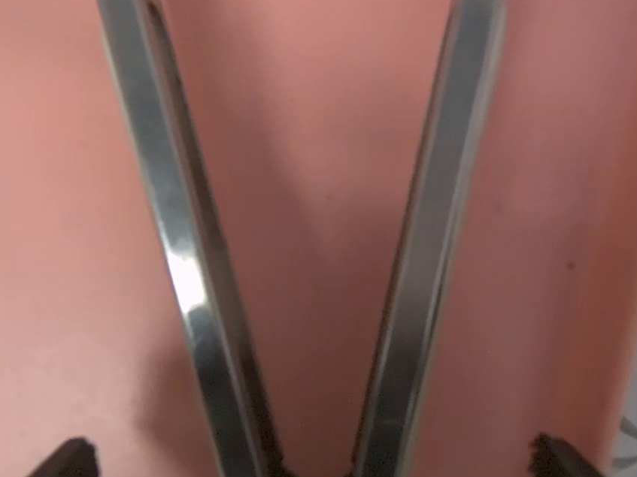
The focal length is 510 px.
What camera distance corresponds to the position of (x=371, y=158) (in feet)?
0.352

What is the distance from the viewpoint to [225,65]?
10.5 centimetres

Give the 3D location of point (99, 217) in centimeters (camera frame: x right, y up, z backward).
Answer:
(-4.8, 0.5, -11.0)

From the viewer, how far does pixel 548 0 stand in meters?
0.102

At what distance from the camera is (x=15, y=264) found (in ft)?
0.365

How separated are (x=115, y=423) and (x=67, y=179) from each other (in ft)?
0.169

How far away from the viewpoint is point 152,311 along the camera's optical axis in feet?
0.370

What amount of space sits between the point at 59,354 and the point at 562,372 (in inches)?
4.30

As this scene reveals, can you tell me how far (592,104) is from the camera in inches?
4.13

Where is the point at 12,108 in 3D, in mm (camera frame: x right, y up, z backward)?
(-66, 27, -106)

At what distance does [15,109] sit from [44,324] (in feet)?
0.145

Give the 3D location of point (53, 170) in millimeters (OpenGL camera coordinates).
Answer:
(-57, 14, -108)

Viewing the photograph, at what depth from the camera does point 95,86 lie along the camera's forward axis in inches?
4.16

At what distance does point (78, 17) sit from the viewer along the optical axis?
10.4 cm

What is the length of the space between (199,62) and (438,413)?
3.46 inches

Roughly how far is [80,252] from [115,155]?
0.070 ft

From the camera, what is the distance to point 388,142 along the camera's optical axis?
10.7 centimetres

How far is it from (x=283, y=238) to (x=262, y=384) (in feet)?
0.099
